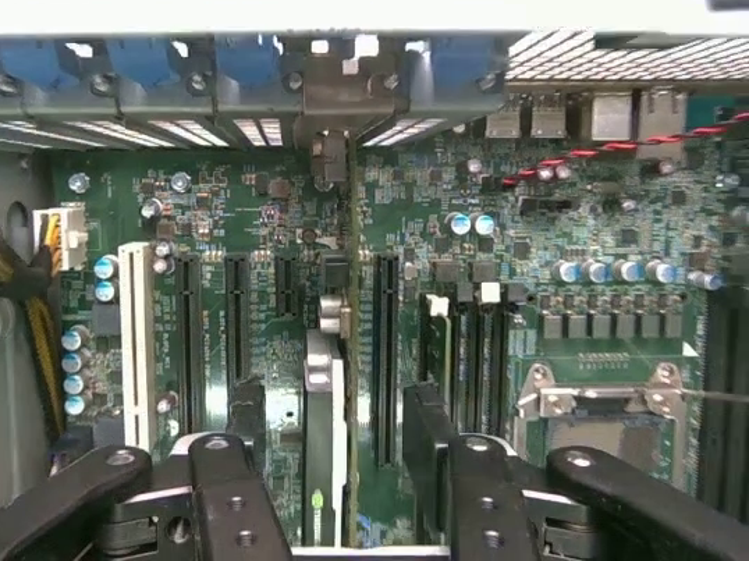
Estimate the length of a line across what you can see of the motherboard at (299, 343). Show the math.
True span ≈ 26.9 cm
Edges: (64, 360), (704, 314)
Apparent span = √((704 - 64)² + (360 - 314)²) = 642 px
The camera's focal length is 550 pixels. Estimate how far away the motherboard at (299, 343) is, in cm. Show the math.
Distance from the camera = focal length · true span / apparent span = 550 · 26.9 / 642 = 23.0 cm
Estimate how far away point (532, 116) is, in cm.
21.0
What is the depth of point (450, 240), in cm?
22.7
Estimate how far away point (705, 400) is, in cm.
23.4
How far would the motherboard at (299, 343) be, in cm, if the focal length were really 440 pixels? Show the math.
Distance from the camera = focal length · true span / apparent span = 440 · 26.9 / 642 = 18.4 cm
